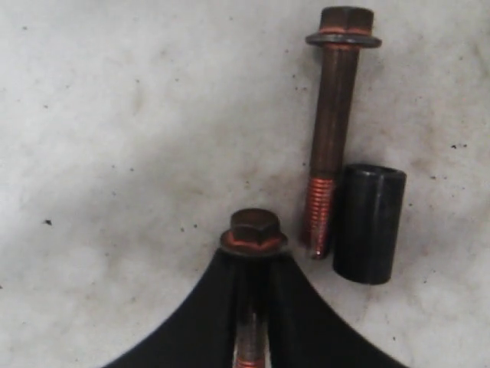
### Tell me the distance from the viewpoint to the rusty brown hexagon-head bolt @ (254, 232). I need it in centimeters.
Around 11.0 centimeters.

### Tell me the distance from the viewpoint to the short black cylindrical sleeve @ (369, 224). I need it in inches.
It's about 4.4 inches away.

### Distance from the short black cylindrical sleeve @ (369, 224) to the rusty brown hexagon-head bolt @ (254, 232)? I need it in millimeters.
They're about 34 millimeters apart.

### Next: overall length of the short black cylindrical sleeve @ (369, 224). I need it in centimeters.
Around 3.6 centimeters, longest side.

